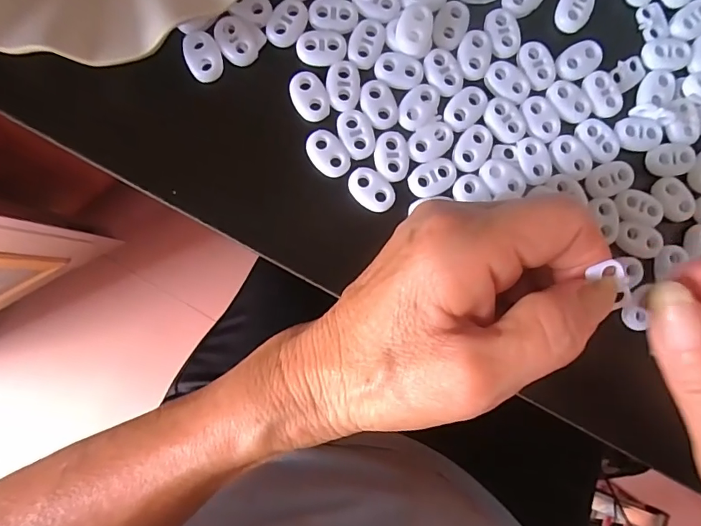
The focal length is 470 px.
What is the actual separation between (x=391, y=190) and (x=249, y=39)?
9.4cm

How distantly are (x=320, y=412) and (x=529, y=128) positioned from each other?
0.159 metres

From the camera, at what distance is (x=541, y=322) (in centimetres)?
14.1

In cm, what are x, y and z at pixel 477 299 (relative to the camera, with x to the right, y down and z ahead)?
(3.9, 1.1, 14.4)

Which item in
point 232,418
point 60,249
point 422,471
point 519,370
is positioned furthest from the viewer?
point 60,249

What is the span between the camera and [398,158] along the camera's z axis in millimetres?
213

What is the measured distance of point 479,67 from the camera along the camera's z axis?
0.719 feet

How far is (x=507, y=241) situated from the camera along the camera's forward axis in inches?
5.57

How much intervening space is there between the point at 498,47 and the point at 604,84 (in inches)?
2.10

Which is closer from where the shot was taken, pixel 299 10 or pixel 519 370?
pixel 519 370

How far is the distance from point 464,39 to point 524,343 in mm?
152

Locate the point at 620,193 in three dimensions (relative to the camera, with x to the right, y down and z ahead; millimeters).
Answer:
(127, -33, 220)

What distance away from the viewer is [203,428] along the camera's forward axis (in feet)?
0.567

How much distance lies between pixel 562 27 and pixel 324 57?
117 millimetres

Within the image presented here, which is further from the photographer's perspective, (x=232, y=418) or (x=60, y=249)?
(x=60, y=249)

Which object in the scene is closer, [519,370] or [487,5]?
[519,370]

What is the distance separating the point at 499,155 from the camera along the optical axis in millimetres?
218

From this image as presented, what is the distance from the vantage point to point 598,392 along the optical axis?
22.5 cm

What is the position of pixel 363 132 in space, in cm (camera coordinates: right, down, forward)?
(0.6, -5.9, 21.3)

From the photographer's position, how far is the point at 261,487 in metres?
0.274

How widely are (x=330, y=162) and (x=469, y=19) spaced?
0.098 meters

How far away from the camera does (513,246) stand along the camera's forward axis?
142 millimetres

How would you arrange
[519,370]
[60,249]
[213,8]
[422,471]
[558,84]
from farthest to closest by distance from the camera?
[60,249], [422,471], [558,84], [213,8], [519,370]
